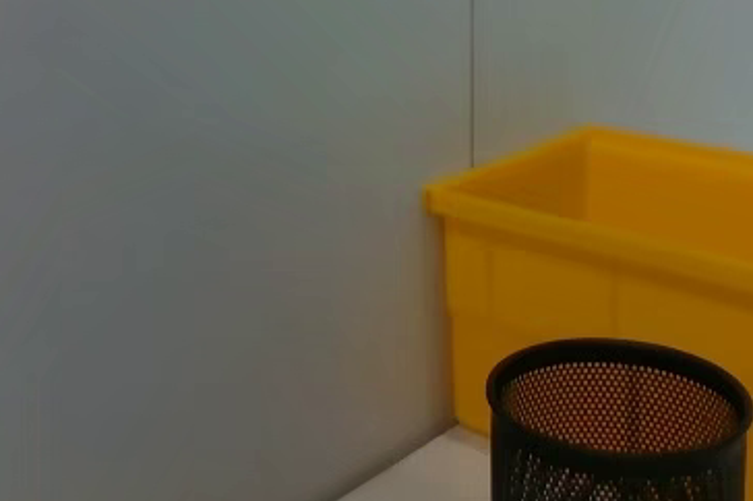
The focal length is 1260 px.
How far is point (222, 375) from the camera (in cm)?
48.7
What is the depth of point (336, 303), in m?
0.532
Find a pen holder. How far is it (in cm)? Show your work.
Pixel: (623, 466)
Endpoints: (491, 459), (745, 459)
Size in the image = 745 − 491 = 254 px
Actual size ≈ 7.6 cm
Distance from the camera = focal length × actual size ÷ size in the image = 1260 × 7.6 ÷ 254 = 37.7 cm
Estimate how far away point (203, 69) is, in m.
0.458
